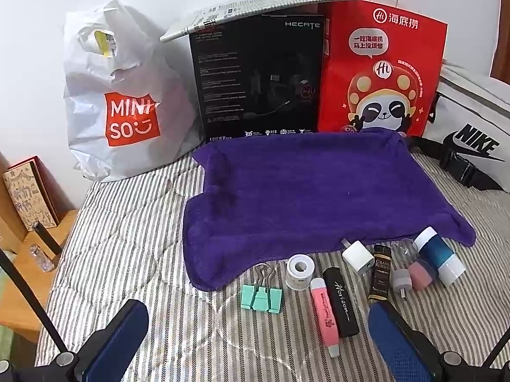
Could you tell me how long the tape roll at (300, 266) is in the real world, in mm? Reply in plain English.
Approximately 39 millimeters.
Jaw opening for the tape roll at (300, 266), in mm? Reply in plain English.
It measures about 28 millimeters.
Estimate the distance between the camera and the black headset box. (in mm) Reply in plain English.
I'd say 361 millimeters.
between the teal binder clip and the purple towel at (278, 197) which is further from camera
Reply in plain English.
My answer is the purple towel.
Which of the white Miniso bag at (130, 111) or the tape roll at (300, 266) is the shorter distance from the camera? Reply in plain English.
The tape roll is closer.
